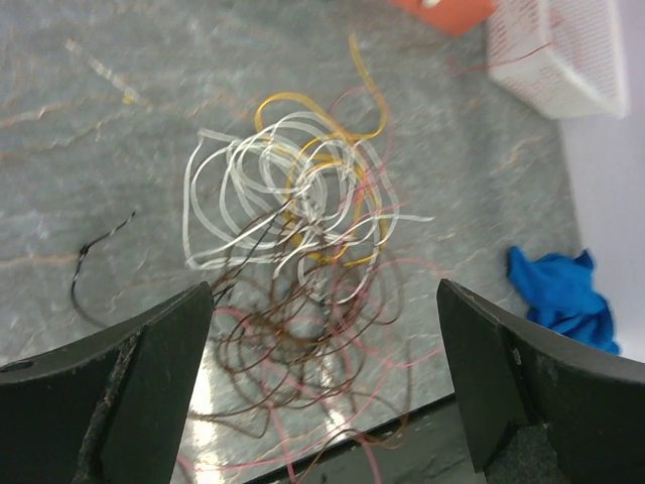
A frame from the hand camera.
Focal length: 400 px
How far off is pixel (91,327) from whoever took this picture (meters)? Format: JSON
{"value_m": 0.257}

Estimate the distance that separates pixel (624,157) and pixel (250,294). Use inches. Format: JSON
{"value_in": 27.2}

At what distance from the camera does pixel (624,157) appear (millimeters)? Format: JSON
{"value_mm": 666}

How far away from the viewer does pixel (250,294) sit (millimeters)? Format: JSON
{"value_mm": 323}

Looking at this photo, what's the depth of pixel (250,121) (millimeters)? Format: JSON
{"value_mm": 347}

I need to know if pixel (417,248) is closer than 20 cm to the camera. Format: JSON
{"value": false}

